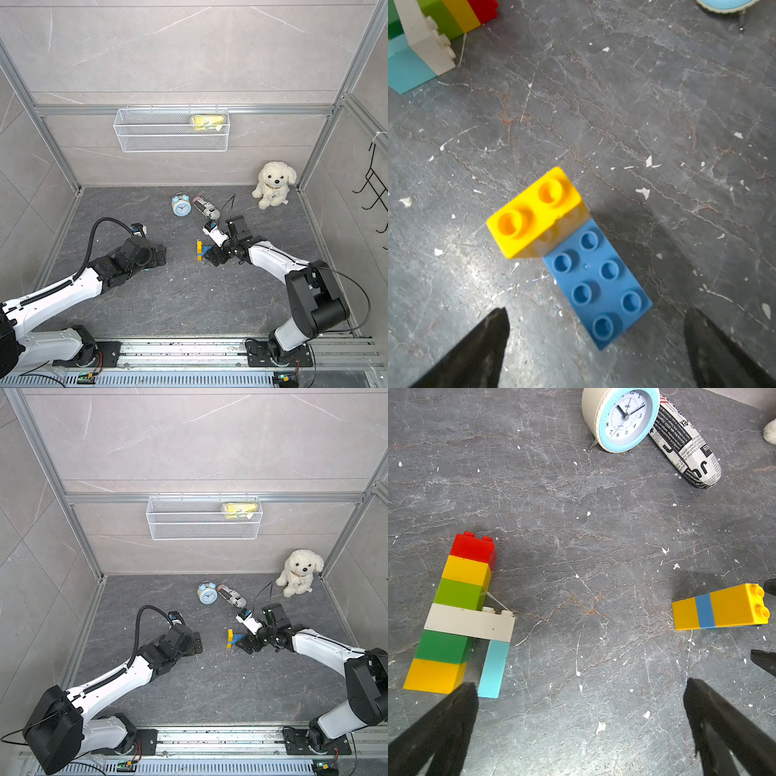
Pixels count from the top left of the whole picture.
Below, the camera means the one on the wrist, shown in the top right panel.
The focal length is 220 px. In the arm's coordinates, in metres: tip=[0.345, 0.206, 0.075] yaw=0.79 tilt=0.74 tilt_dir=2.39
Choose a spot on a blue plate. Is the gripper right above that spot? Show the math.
Blue plate: at (599, 285)
Where the gripper would land: (600, 316)
Offset right in the picture ≈ 0.000 m
Offset up in the picture ≈ 0.013 m
Picture right, in the arm's axes = (cos(yaw), sin(yaw)) = (cos(0.79), sin(0.79)) = (0.704, 0.710)
Picture up, in the arm's axes = (-sin(yaw), cos(yaw)) = (-0.710, 0.704)
Move = offset right * picture right + offset up * picture up = 0.000 * (0.704, 0.710) + 0.013 * (-0.710, 0.704) = (-0.009, 0.009) m
Goal = tip + move = (0.345, 0.206) + (-0.009, 0.009) = (0.336, 0.215) m
Distance to move = sqrt((-0.009)^2 + 0.009^2) = 0.013 m
Lined up (within 0.02 m)? 0.013 < 0.02, so yes
